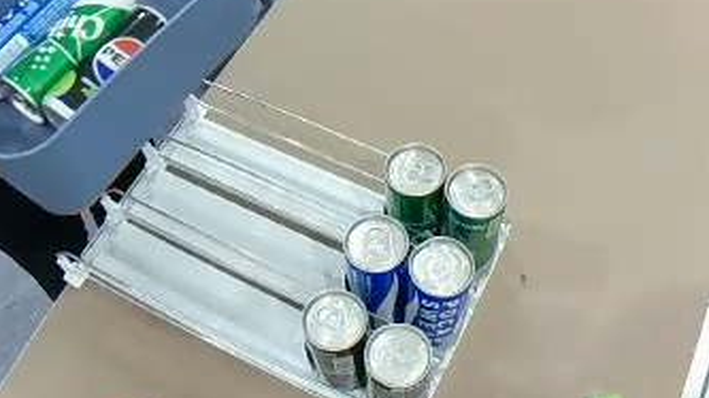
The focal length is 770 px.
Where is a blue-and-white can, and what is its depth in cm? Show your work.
Location: (377, 241)
Opposite edges: (348, 269), (405, 269)
Size in the image = 405 - 348 = 57 px
Physical size ~ 4.5 cm
Distance from the camera = focal length * physical size / size in the image = 770 * 4.5 / 57 = 60.8 cm
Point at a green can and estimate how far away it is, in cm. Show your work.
Location: (477, 192)
Opposite edges: (448, 216), (503, 216)
Size in the image = 503 - 448 = 55 px
Physical size ~ 4.5 cm
Distance from the camera = focal length * physical size / size in the image = 770 * 4.5 / 55 = 63.0 cm
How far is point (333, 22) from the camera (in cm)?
91.5
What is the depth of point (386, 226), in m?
0.611
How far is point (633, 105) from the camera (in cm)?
84.7
